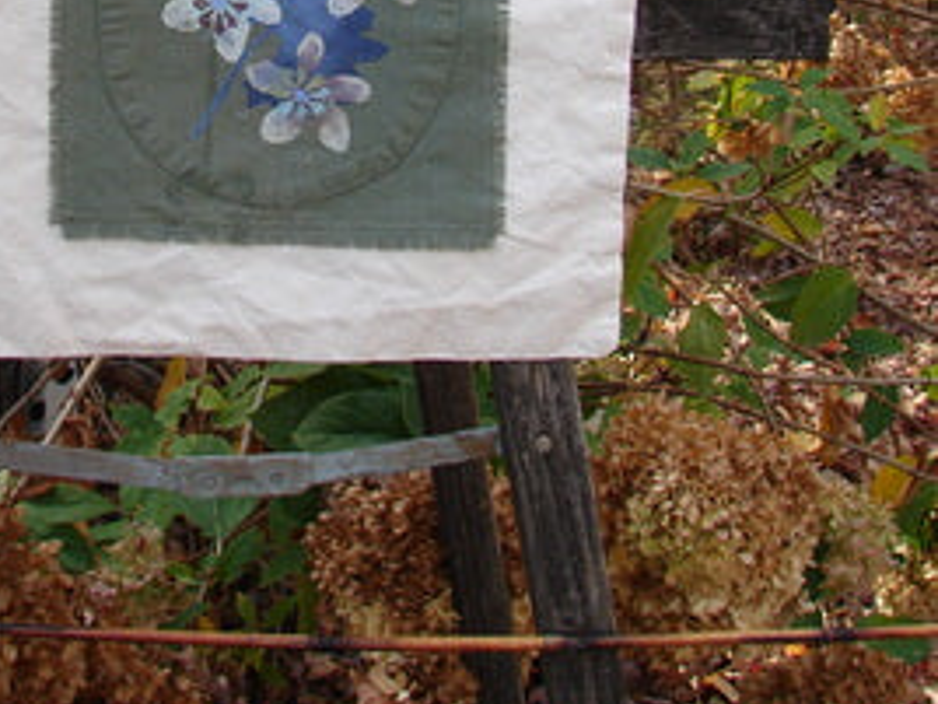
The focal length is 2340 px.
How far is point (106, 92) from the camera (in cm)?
120.3
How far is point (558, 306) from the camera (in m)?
1.240
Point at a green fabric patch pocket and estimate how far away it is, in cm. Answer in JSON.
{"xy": [292, 43], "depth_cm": 120.6}
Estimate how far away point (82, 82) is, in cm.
120.1
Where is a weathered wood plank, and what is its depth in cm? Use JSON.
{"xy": [729, 19], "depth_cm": 127.1}
